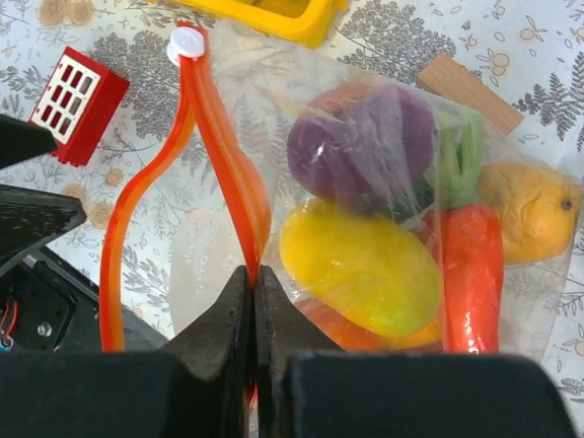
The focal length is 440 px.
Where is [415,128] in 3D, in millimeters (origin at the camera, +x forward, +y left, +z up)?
(236, -64, 48)

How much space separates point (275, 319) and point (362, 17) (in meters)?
0.330

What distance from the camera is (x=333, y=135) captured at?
0.218 m

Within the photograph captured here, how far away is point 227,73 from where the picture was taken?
388 mm

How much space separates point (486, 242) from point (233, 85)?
0.245 m

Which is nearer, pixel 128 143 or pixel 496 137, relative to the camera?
pixel 496 137

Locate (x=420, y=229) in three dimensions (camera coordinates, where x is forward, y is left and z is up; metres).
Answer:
(0.244, -0.069, -0.006)

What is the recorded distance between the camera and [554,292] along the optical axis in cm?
30.8

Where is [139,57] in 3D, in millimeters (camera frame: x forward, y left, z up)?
(422, 151, 160)

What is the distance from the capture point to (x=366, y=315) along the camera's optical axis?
0.225 m

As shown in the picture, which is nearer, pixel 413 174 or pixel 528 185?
pixel 413 174

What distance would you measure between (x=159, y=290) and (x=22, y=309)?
6.38 inches

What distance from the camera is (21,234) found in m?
0.173

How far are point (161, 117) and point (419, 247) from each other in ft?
0.919

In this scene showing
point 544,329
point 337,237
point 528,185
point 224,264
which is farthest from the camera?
point 224,264

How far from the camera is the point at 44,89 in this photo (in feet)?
1.349

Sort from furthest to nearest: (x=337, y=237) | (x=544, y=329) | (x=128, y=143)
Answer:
1. (x=128, y=143)
2. (x=544, y=329)
3. (x=337, y=237)

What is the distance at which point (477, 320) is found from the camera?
23.8 centimetres

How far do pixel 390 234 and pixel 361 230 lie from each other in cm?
1.6

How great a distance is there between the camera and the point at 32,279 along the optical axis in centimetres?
42.6

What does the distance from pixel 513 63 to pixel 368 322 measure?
0.228 meters

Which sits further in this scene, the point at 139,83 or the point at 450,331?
the point at 139,83

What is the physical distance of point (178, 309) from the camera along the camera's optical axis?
386 millimetres
